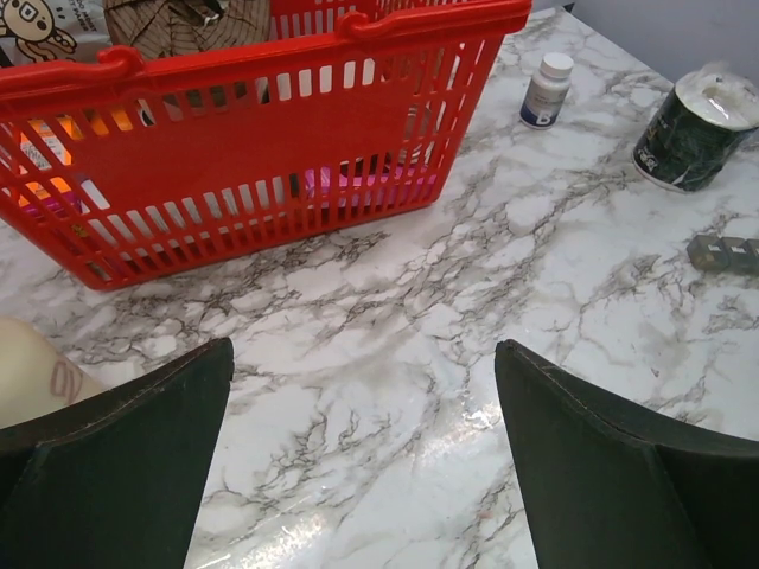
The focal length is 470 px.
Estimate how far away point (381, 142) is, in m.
0.419
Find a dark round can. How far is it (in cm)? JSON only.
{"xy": [683, 148], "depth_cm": 53.7}
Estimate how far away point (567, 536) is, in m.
0.093
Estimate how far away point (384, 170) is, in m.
0.473
